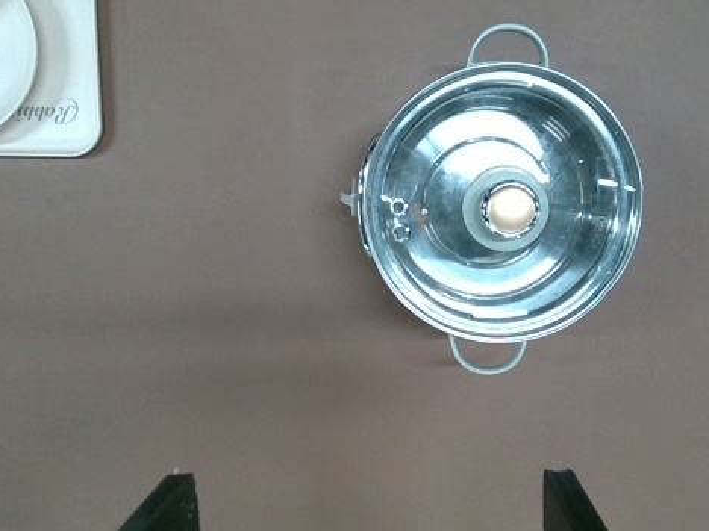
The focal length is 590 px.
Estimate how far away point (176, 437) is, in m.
0.669
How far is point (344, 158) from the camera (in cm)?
62.8
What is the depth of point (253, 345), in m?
0.655
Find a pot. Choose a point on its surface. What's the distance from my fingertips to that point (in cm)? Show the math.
Where the fingertips would meet: at (371, 481), depth ≈ 16.4 cm
Pot: at (494, 198), depth ≈ 45.7 cm
Ahead = object depth - fingertip depth = 45.7 - 16.4 = 29.3 cm
Right of the fingertips ≈ 7.7 cm
Down from the fingertips ≈ -11.4 cm
Total distance = sqrt(ahead^2 + right^2 + down^2) = sqrt(29.3^2 + 7.7^2 + (-11.4)^2) = 32.4 cm
